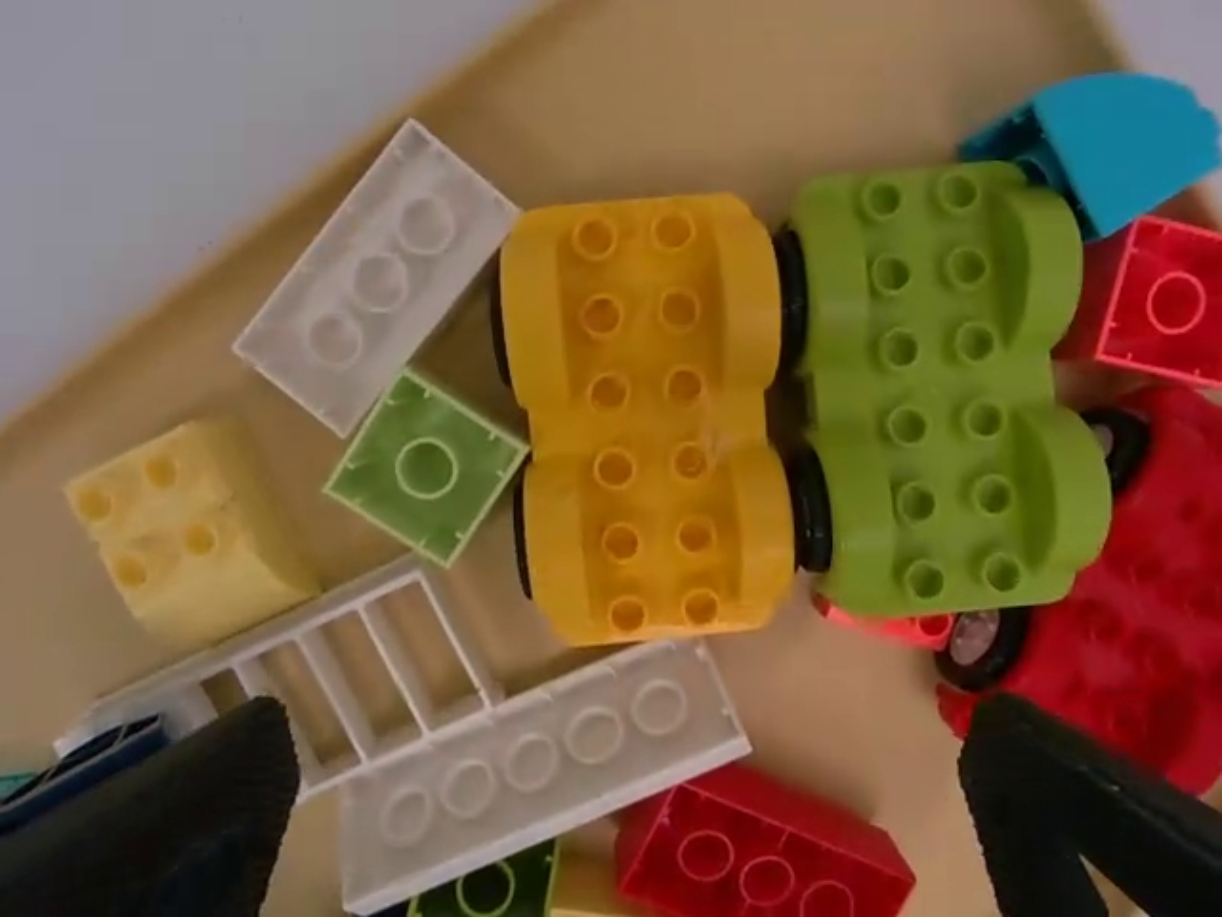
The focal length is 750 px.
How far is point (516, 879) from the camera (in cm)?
18.0
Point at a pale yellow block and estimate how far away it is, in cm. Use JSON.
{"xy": [184, 533], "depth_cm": 16.4}
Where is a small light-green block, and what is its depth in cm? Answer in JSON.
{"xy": [424, 465], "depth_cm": 16.4}
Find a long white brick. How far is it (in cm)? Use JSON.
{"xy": [556, 767], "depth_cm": 17.3}
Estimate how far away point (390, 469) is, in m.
0.16
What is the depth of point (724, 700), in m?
0.17
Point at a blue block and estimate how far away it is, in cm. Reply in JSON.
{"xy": [1117, 151], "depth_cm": 15.2}
